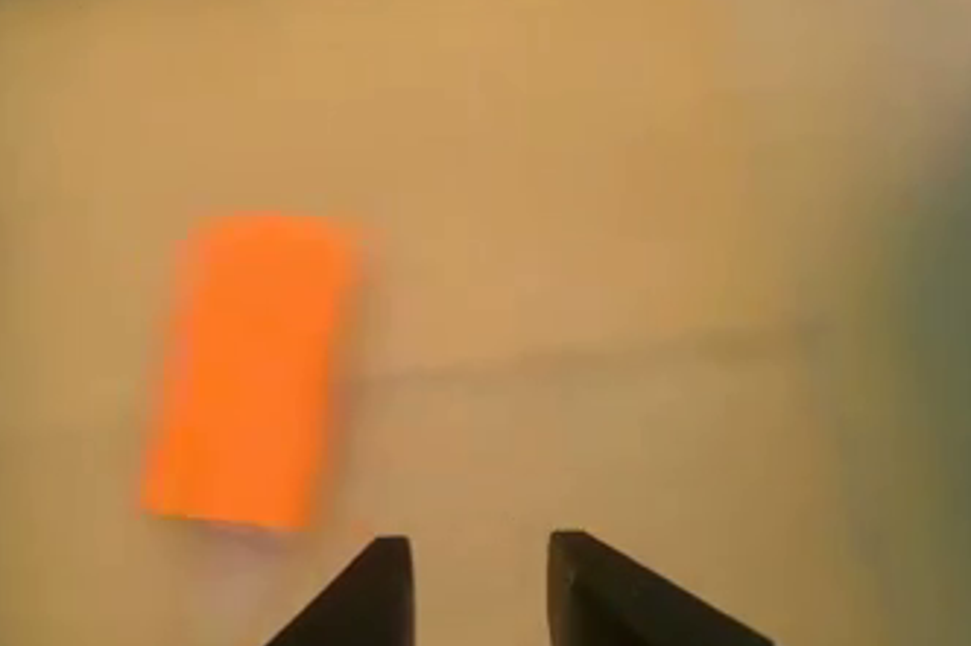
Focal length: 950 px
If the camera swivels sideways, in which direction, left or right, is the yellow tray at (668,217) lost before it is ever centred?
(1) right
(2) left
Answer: (2)
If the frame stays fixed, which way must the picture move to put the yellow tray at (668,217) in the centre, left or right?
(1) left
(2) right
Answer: (1)
